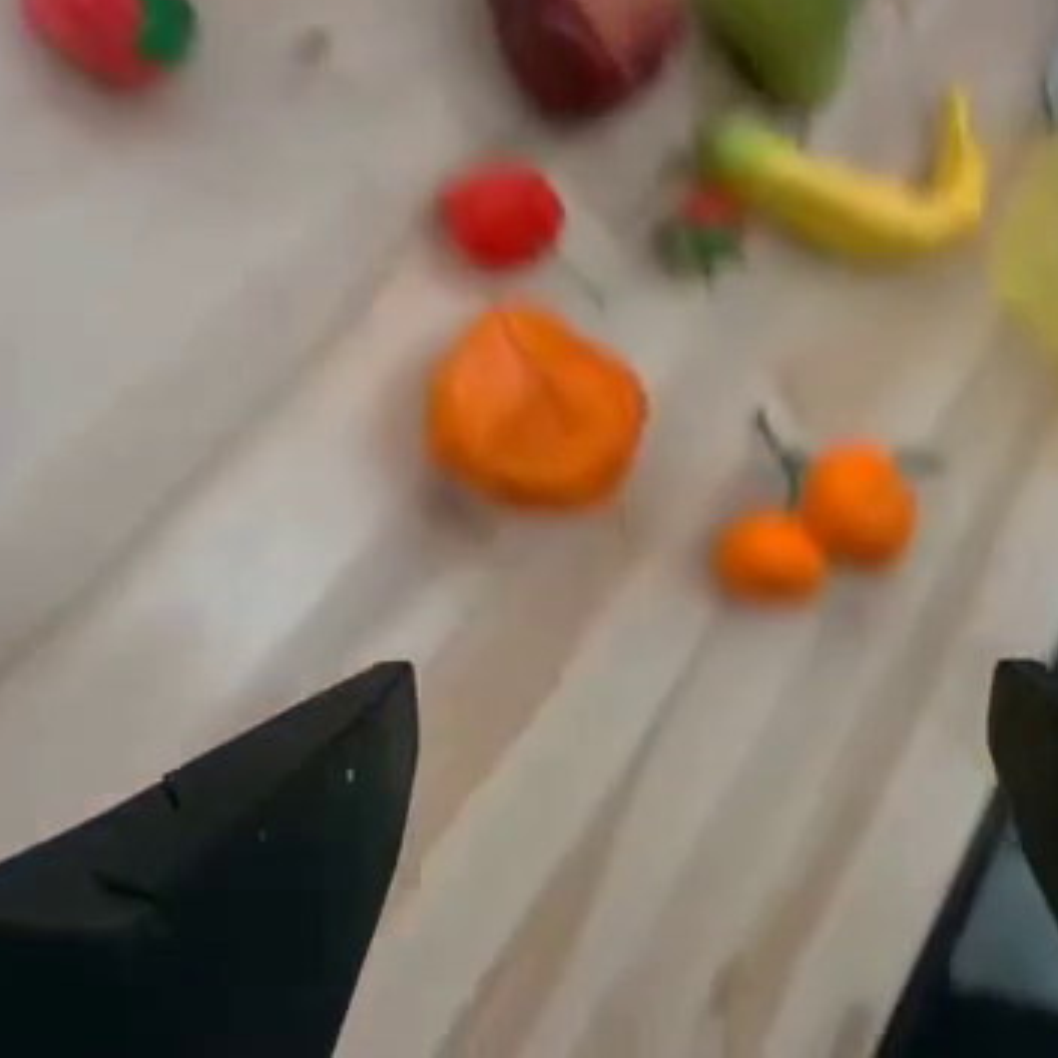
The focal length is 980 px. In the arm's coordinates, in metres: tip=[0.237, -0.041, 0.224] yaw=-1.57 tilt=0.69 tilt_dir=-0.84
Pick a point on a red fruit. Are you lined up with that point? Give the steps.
Red fruit: at (503, 211)
Where the gripper would land, going straight down: (269, 643)
Gap right in the picture ≈ 0.068 m
Gap up in the picture ≈ 0.147 m
Picture right, in the arm's axes = (cos(yaw), sin(yaw)) = (cos(-1.57), sin(-1.57)) = (0.001, -1.000)
Picture up, in the arm's axes = (-sin(yaw), cos(yaw)) = (1.000, 0.001)
Move = gap right × picture right + gap up × picture up = 0.068 × (0.001, -1.000) + 0.147 × (1.000, 0.001) = (0.147, -0.068) m
Target = tip + move = (0.237, -0.041) + (0.147, -0.068) = (0.384, -0.109) m
Length of the move = √(0.147² + (-0.068)²) = 0.162 m
Lined up (within 0.02 m)? 0.162 ≥ 0.02, so no
